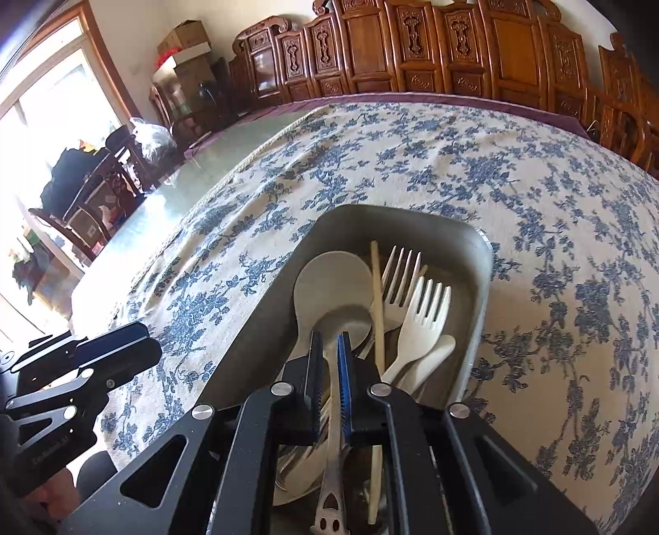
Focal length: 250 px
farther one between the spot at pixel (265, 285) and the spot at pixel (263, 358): spot at pixel (265, 285)
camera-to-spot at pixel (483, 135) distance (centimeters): 30
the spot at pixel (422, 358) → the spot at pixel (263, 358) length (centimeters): 10
